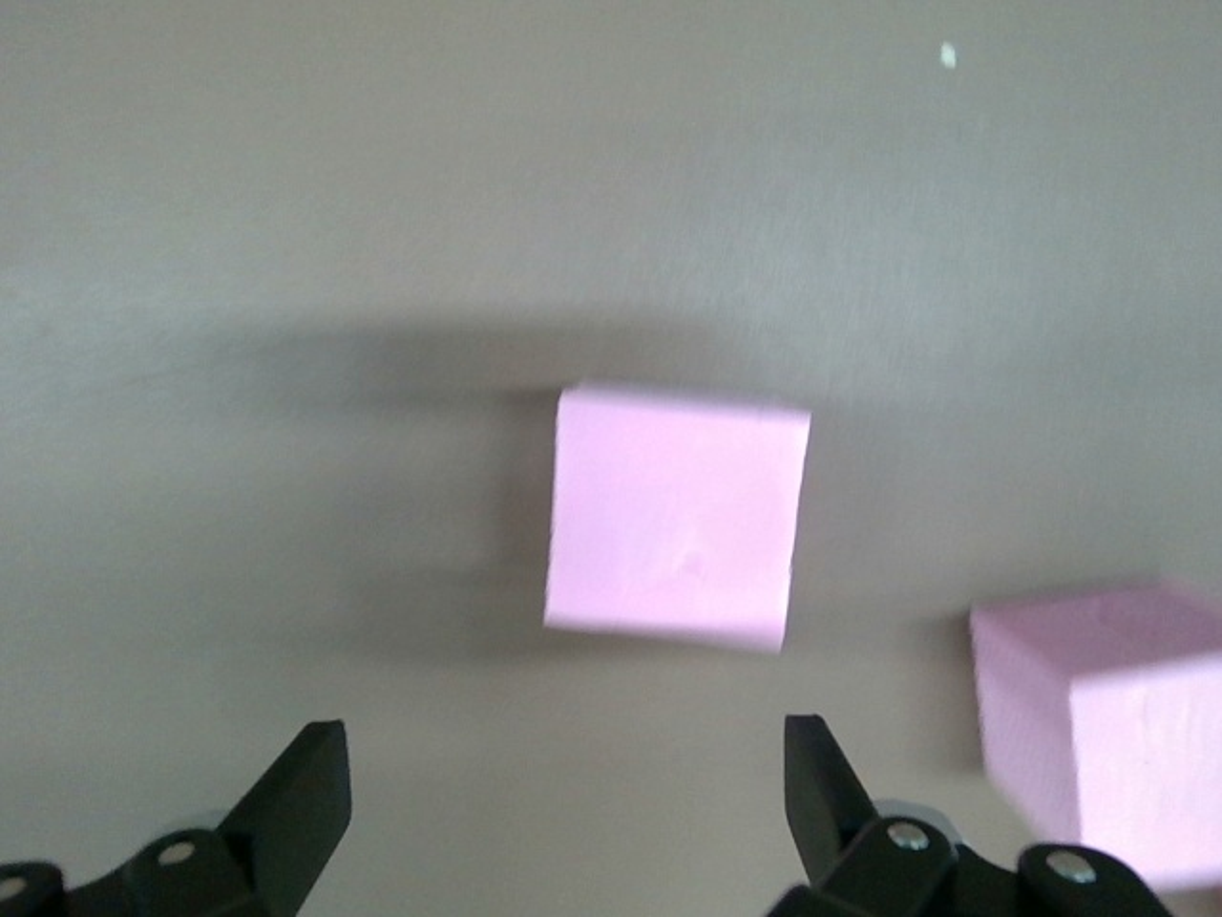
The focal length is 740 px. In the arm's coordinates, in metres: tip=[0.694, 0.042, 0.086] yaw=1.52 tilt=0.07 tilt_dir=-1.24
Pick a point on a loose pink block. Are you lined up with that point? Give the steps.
Loose pink block: pixel (678, 516)
Going straight down, the gripper lands at: (598, 600)
Error right in the picture ≈ 0.026 m
Error up in the picture ≈ 0.041 m
Picture right, in the arm's axes = (cos(yaw), sin(yaw)) = (cos(1.52), sin(1.52)) = (0.051, 0.999)
Picture up, in the arm's axes = (-sin(yaw), cos(yaw)) = (-0.999, 0.051)
Move = error right × picture right + error up × picture up = 0.026 × (0.051, 0.999) + 0.041 × (-0.999, 0.051) = (-0.040, 0.028) m
New position = tip + move = (0.694, 0.042) + (-0.040, 0.028) = (0.654, 0.070) m
Length of the move = √((-0.040)² + 0.028²) = 0.049 m
Lined up (within 0.02 m)? 0.049 ≥ 0.02, so no
